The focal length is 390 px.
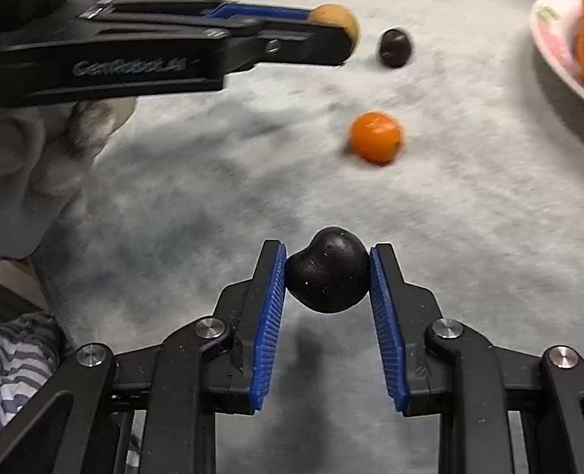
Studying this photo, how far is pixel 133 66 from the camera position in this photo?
9.6cm

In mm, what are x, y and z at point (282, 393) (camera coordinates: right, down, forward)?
(-5, 63, 149)

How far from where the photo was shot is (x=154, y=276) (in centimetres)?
19.2

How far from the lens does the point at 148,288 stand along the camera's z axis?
0.623ft

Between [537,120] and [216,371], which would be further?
[537,120]

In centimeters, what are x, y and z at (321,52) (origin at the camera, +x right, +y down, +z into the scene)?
(1.2, -7.6, 15.0)

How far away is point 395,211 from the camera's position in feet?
0.57

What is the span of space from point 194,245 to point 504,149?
16.5 centimetres

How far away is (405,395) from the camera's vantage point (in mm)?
71

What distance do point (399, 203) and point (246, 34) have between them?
102 millimetres

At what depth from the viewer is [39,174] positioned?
14.6cm

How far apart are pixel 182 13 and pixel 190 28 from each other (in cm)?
7.0

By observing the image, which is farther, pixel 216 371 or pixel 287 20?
pixel 287 20

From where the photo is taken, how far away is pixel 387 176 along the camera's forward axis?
0.19m

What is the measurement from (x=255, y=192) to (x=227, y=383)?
13.8cm

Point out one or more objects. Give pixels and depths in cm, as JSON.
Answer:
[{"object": "dark fruit", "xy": [329, 280], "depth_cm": 11.9}]

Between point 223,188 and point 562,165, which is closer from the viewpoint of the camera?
point 562,165

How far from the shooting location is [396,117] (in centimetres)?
20.5
